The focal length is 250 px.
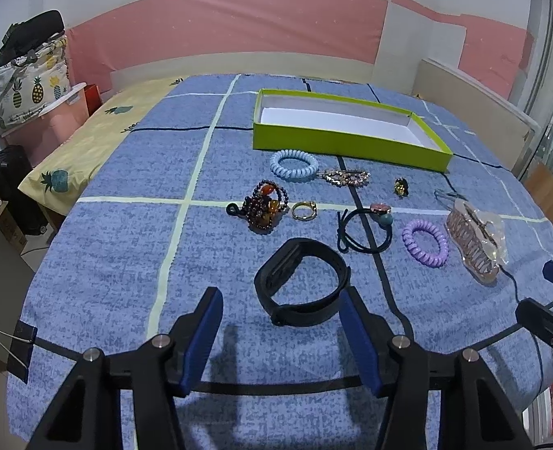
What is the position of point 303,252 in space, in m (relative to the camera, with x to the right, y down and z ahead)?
(0.020, 0.020, 0.183)

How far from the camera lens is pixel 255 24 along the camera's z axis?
109.1 centimetres

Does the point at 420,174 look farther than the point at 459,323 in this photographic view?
Yes

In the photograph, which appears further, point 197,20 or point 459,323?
point 197,20

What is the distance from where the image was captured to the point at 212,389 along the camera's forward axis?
0.115 metres

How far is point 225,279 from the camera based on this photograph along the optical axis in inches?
6.60

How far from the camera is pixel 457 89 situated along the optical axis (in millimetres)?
897

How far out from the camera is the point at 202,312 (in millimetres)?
92

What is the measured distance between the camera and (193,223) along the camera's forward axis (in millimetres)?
203

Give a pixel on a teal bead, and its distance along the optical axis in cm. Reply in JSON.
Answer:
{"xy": [385, 220], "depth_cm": 20.8}

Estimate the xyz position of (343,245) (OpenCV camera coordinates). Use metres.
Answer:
(0.054, 0.016, 0.196)

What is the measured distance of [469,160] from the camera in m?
0.356

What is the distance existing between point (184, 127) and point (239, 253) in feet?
0.780

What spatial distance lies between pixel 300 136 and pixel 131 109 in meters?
1.158

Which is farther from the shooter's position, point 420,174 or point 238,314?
point 420,174

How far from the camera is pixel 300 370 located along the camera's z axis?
12.5 cm

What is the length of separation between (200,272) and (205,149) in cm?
17.0
